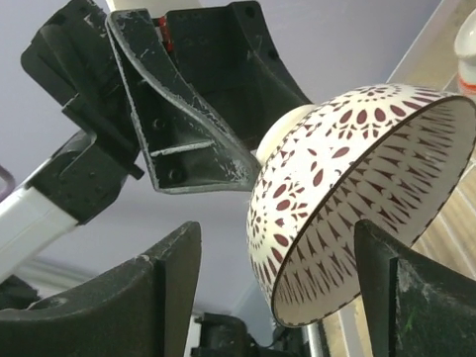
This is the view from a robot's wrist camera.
[request] Horizontally speaking, is the bowl at (331,142) right of the tool tip?
(1) Yes
(2) No
[reply] 1
